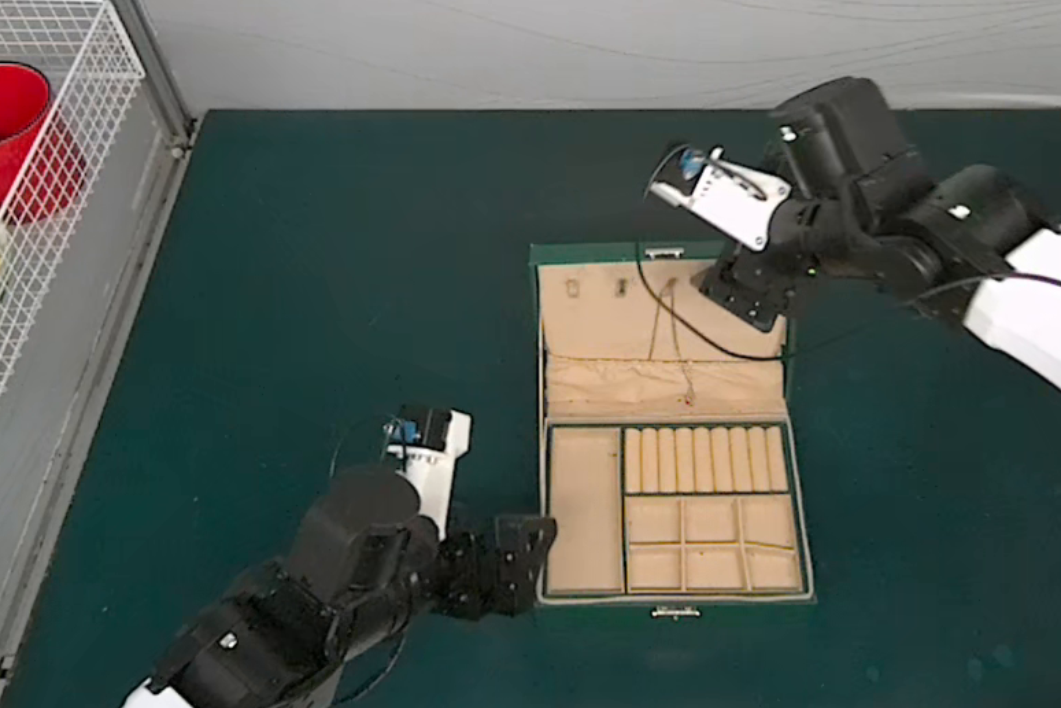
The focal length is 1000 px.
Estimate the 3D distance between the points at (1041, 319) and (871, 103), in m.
0.16
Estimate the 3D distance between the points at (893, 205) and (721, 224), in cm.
13.4
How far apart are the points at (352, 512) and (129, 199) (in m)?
0.75
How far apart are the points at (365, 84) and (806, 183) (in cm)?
75.7
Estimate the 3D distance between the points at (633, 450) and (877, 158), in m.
0.41
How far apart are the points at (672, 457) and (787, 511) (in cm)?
10.9
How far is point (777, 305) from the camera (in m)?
0.71
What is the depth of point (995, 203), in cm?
55.1
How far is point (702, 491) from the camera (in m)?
0.87
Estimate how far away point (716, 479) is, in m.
0.88
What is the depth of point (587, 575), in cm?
82.6
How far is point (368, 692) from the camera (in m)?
0.69
